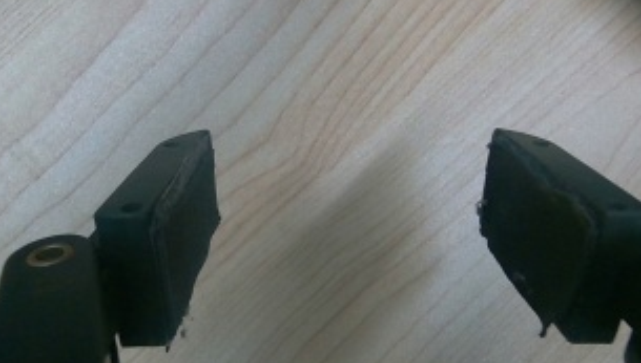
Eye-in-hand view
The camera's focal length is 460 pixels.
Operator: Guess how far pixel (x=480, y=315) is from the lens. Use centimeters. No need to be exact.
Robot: Approx. 13 cm.
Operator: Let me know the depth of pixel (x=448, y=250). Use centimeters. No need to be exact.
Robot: Approx. 13 cm.
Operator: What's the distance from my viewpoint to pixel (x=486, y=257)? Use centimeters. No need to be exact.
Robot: Approx. 13 cm.
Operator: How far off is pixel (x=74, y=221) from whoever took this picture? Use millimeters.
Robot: Approx. 130 mm.
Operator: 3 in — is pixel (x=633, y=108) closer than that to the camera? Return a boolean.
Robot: False
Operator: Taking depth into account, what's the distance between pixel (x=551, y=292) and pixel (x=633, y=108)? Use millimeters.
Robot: Approx. 89 mm.
